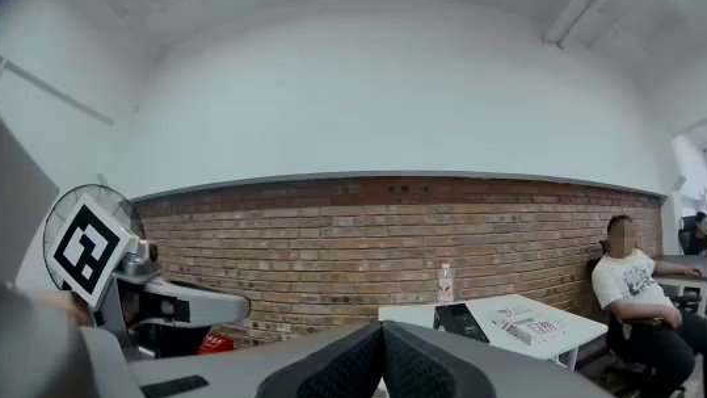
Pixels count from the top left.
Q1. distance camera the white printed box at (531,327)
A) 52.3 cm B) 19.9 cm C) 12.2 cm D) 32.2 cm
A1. A

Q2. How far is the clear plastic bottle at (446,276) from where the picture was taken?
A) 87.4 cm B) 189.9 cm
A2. A

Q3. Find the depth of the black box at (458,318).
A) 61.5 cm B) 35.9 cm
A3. A

